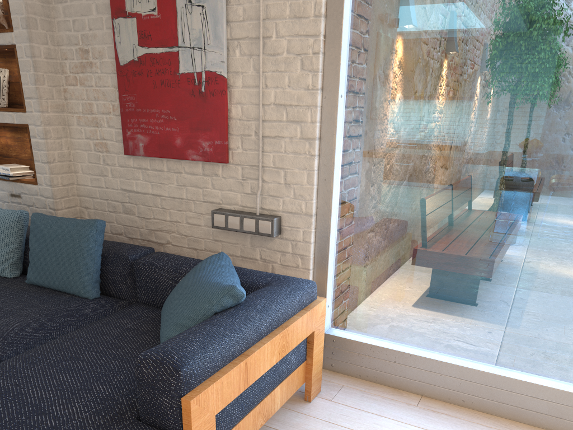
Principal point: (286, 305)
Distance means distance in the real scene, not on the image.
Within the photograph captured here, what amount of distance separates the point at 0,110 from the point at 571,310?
11.4 ft

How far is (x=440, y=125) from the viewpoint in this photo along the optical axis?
2.19 metres

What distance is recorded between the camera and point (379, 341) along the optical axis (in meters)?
2.67

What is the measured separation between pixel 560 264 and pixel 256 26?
70.4 inches

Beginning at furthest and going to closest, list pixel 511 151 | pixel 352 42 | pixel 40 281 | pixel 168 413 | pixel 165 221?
pixel 165 221 > pixel 40 281 > pixel 352 42 > pixel 511 151 > pixel 168 413

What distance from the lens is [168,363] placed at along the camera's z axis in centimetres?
156

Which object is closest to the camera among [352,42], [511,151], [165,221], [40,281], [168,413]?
[168,413]

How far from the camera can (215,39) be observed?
242 centimetres

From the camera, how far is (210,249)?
290 cm

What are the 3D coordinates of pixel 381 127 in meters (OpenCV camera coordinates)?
(0.45, -0.84, 2.31)

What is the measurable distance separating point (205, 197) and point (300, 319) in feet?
3.49

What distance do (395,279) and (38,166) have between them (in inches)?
92.5

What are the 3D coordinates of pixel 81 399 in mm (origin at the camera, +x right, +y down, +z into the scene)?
(-721, 329, 1719)

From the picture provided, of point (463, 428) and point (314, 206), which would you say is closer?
point (463, 428)

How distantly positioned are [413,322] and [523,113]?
1077 millimetres

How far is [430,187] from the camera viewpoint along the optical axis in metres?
2.29

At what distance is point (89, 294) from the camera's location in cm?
259

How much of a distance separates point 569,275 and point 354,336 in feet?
3.55

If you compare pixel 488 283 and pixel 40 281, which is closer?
pixel 488 283

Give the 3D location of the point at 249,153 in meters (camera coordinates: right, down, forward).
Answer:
(-0.20, -0.80, 2.57)

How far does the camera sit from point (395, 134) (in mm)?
2289

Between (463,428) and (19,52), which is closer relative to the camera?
(463,428)

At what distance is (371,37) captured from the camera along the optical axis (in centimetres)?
220
